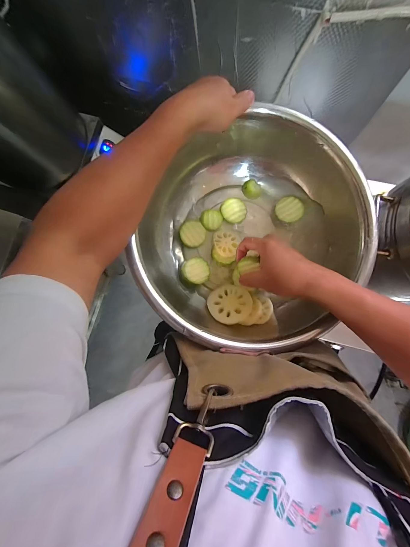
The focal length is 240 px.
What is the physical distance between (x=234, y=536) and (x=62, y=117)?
1194 millimetres

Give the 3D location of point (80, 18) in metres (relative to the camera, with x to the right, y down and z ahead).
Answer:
(-0.397, -0.816, 0.761)

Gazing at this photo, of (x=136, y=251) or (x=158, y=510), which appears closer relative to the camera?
(x=158, y=510)

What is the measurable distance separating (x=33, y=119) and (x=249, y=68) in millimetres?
732

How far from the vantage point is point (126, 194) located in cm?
27.0

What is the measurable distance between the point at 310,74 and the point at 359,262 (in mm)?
796

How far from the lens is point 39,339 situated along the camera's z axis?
168 mm

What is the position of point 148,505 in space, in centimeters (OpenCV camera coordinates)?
(-3.0, 12.1, 12.4)

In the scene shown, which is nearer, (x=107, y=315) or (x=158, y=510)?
(x=158, y=510)

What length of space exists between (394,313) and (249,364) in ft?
0.55

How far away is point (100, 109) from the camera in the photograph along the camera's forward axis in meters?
1.01

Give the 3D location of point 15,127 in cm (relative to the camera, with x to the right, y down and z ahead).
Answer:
(-60.7, -46.6, 76.1)

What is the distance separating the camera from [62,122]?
0.91 meters

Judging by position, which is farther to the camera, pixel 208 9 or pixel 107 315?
pixel 107 315

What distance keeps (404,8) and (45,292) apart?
901 millimetres

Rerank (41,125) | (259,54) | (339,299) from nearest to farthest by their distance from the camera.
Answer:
(339,299) → (259,54) → (41,125)

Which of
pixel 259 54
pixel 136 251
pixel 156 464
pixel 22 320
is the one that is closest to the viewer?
pixel 156 464

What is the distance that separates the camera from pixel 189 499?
129 millimetres

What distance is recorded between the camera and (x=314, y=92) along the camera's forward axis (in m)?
0.89

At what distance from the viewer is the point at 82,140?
100.9 centimetres

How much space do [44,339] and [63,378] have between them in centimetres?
3.1

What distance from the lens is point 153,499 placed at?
0.414ft

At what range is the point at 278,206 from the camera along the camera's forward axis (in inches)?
17.77
